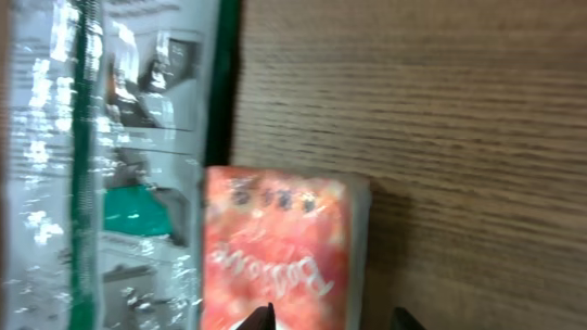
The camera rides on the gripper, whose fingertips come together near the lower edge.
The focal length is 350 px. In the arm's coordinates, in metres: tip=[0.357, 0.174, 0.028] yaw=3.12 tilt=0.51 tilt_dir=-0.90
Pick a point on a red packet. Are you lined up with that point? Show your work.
Red packet: at (285, 218)
Spot straight below the gripper: (346, 306)
Gap right in the picture ≈ -0.019 m
Gap up in the picture ≈ 0.027 m
Picture right, in the arm's axes = (cos(yaw), sin(yaw)) = (cos(3.12), sin(3.12)) = (-1.000, 0.022)
Picture up, in the arm's axes = (-sin(yaw), cos(yaw)) = (-0.022, -1.000)
Move = gap right × picture right + gap up × picture up = -0.019 × (-1.000, 0.022) + 0.027 × (-0.022, -1.000) = (0.018, -0.027) m
Goal = tip + move = (0.357, 0.174) + (0.018, -0.027) = (0.375, 0.147) m
Distance to move = √(0.018² + (-0.027)²) = 0.032 m
Lined up (within 0.02 m)? 0.032 ≥ 0.02, so no
